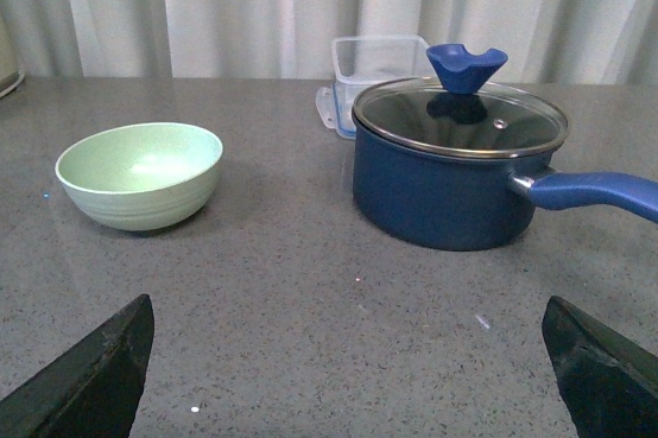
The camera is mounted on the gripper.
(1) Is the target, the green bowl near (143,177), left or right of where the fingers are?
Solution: Left.
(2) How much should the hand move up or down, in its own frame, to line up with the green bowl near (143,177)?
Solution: Down by 13.5 cm.
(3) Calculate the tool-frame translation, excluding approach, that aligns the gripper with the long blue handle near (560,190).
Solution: Right by 15.7 cm, down by 7.4 cm.
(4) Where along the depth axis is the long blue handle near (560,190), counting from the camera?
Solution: 30.0 cm.
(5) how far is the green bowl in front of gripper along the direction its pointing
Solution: 32.3 cm.
